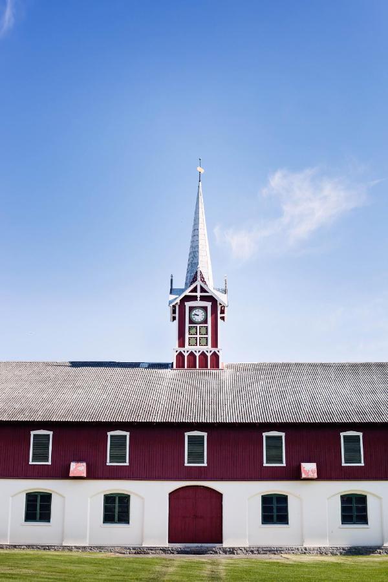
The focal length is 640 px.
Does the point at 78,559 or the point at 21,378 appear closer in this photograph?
the point at 78,559

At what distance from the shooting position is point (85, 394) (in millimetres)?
44969

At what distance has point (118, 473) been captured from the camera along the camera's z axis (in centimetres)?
4153

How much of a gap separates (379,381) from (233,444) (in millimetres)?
12637

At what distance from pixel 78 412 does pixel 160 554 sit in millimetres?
10379

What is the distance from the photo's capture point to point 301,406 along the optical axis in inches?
1698

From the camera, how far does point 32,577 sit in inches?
1131

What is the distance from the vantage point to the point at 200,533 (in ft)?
134

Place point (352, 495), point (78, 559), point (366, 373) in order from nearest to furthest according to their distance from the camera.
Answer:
point (78, 559), point (352, 495), point (366, 373)

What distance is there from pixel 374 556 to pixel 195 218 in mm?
31919

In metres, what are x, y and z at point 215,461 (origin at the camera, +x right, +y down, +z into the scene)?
(1.37, 11.11, 41.69)

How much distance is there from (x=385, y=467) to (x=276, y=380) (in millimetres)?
10032

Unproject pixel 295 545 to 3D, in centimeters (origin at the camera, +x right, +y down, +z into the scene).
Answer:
(640, 1600, 4022)

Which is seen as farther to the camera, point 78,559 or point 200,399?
point 200,399

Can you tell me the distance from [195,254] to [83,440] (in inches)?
801

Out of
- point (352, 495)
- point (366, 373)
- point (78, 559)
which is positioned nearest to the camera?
point (78, 559)

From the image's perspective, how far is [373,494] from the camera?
40.8 metres

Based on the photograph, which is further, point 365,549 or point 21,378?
point 21,378

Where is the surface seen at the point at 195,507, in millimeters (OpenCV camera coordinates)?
(104, 13899, 41094)

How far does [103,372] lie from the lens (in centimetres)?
4878

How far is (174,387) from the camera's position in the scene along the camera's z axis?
46469 mm

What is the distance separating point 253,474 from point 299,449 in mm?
3375

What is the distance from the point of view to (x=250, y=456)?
41.7 metres
